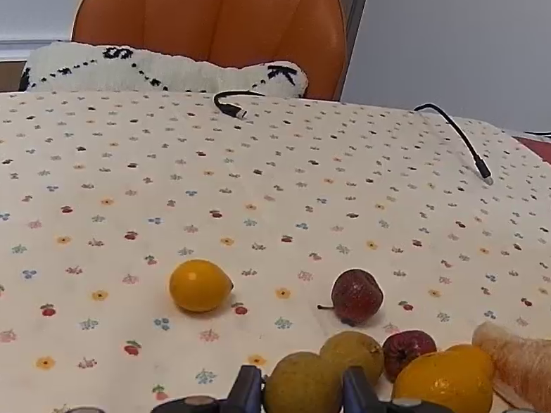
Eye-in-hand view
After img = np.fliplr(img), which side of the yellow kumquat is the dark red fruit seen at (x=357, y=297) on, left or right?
left

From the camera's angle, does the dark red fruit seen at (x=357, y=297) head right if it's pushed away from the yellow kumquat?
yes

